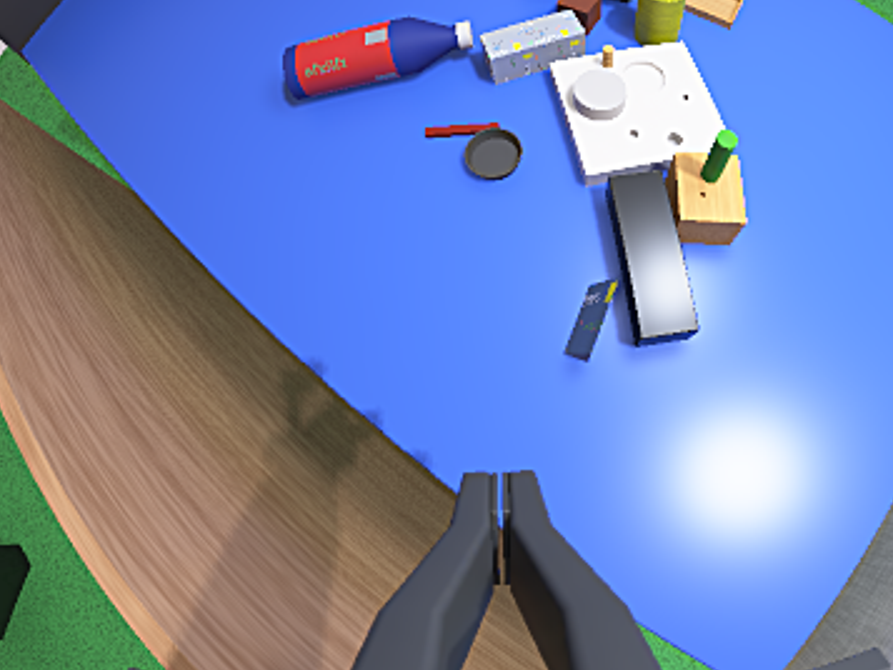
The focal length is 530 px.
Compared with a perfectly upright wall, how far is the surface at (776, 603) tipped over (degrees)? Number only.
90

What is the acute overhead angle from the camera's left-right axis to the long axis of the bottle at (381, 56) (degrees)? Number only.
4

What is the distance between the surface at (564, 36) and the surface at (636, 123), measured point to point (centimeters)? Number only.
12

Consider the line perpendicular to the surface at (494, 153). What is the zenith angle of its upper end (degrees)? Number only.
2

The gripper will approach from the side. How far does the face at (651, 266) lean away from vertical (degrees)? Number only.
90

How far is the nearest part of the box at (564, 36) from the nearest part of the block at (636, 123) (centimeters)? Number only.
1

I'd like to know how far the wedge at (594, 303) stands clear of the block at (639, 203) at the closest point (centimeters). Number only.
1

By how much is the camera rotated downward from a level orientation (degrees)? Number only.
73

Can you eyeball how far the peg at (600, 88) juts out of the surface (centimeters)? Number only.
2

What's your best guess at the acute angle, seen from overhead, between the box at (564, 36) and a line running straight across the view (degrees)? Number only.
16

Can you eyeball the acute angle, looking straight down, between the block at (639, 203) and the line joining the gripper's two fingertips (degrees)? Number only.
85

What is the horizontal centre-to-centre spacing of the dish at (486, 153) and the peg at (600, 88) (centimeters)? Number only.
11

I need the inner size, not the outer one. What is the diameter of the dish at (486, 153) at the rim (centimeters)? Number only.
5

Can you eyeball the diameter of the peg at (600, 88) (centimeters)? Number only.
5

